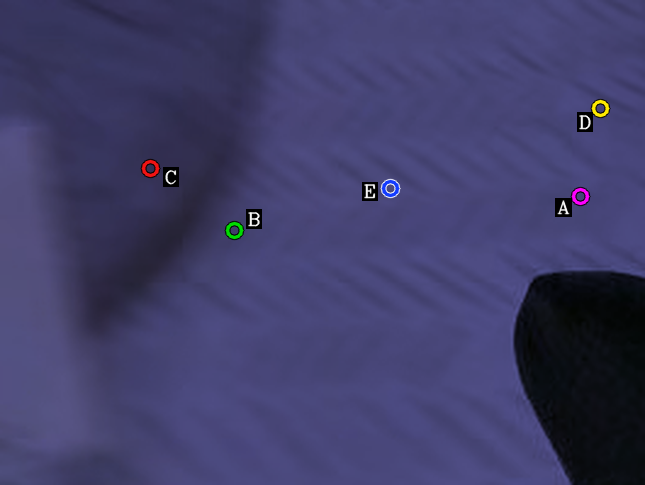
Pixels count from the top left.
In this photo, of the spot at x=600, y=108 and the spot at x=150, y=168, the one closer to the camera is the spot at x=150, y=168.
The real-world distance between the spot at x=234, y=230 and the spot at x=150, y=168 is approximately 4.7 cm.
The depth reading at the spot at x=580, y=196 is 45.5 cm.
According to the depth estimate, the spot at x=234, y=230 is 43.8 cm from the camera.
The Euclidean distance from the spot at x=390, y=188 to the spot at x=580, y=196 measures 8.3 cm.
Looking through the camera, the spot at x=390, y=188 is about 45.9 cm away.
